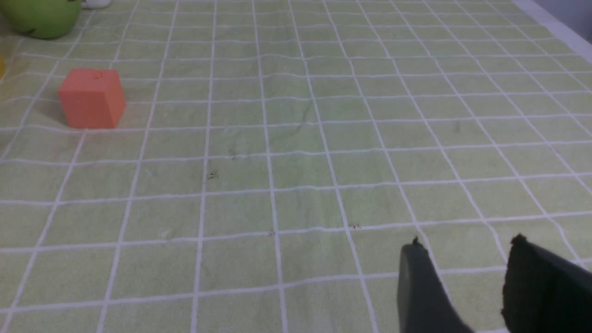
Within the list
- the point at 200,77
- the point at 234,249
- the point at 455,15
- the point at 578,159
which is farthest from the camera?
the point at 455,15

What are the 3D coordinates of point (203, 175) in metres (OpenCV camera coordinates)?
(-0.082, 0.001, 0.340)

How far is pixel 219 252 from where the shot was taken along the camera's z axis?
0.933 ft

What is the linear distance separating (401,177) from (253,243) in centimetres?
13.3

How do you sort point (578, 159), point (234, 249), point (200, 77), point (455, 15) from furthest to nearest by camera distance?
point (455, 15) > point (200, 77) > point (578, 159) > point (234, 249)

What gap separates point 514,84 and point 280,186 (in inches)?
11.54

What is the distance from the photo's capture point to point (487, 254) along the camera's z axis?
286mm

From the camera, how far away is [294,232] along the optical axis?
298 millimetres

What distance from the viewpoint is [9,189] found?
321 millimetres

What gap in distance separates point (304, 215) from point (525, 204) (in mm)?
169

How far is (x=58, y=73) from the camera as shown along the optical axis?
44.8cm

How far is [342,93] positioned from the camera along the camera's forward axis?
1.428ft

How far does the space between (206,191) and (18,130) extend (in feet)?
0.63

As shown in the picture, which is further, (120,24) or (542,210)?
(120,24)

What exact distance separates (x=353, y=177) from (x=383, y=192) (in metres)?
0.03

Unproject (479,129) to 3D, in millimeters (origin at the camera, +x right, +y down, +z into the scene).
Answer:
(163, -41, 392)

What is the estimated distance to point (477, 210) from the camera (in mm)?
315

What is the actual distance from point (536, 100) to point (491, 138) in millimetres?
95

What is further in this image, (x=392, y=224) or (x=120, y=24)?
(x=120, y=24)

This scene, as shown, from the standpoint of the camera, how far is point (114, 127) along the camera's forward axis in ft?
1.25

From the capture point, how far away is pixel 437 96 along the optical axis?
1.423 feet

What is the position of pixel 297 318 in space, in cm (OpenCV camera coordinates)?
(-0.4, 8.6, 24.9)
